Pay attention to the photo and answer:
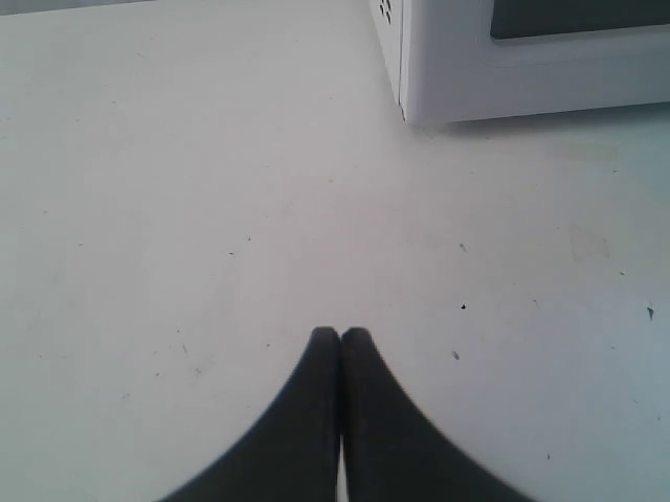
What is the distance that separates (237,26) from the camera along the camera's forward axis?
1.945 feet

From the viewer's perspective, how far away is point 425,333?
28.7 cm

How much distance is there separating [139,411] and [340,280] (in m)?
0.13

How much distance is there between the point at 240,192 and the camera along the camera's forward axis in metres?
0.39

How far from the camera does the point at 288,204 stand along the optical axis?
1.236 ft

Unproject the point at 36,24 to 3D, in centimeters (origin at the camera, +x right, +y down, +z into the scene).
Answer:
(-35.1, -24.0, 61.5)

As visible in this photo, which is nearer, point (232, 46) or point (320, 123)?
point (320, 123)

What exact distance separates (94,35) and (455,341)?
534 mm

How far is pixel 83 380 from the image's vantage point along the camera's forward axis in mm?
272

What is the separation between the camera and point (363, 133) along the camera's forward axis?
0.44m

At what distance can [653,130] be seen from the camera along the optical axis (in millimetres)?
419

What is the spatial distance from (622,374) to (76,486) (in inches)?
10.49

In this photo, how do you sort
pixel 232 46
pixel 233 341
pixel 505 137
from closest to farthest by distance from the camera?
pixel 233 341, pixel 505 137, pixel 232 46

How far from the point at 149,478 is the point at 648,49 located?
1.439 ft

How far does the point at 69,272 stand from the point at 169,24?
373mm

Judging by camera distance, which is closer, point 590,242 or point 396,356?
point 396,356

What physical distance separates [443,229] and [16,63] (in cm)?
49.5

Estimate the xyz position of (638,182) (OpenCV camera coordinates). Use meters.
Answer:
(0.220, -0.033, 0.376)

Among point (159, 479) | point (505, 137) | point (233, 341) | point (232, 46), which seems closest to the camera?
point (159, 479)

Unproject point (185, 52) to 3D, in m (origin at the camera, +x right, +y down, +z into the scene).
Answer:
(-0.157, -0.187, 0.553)

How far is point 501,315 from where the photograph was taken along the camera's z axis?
0.966 ft

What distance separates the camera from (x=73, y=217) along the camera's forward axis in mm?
379

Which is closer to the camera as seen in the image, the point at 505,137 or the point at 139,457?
the point at 139,457
